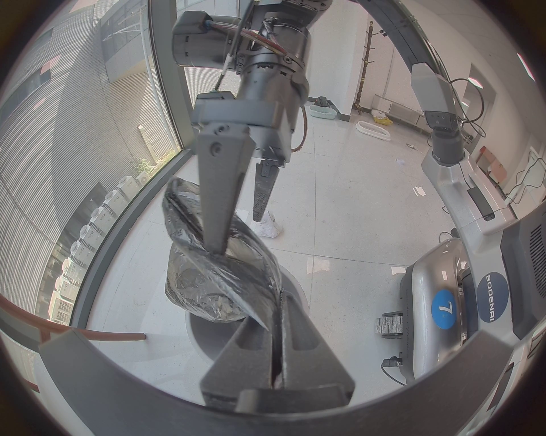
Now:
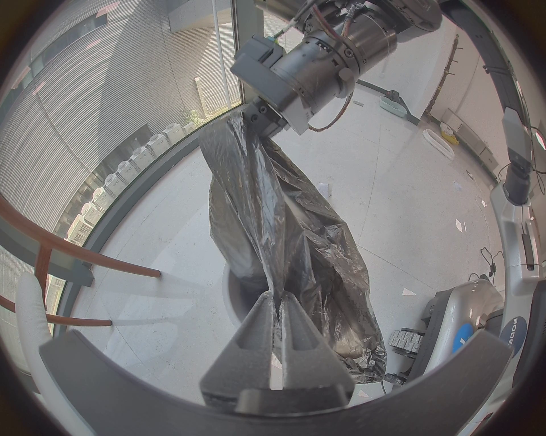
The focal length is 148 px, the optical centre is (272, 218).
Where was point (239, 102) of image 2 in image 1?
[180, 146]
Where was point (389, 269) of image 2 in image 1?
[352, 266]
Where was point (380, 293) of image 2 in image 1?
[350, 291]
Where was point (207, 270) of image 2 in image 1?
[185, 321]
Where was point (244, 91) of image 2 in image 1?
[180, 135]
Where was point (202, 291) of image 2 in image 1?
[186, 341]
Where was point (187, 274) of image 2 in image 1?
[169, 330]
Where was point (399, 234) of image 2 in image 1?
[351, 230]
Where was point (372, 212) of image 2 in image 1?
[320, 220]
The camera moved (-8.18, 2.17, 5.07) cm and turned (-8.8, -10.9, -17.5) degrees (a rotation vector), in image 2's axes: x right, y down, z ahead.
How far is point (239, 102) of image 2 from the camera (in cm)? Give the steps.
In image 1: (180, 146)
Lens distortion: too large to triangulate
Estimated depth ~ 94.4 cm
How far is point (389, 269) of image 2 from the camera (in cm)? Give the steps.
In image 1: (352, 266)
Lens distortion: too large to triangulate
Estimated depth ~ 44.0 cm
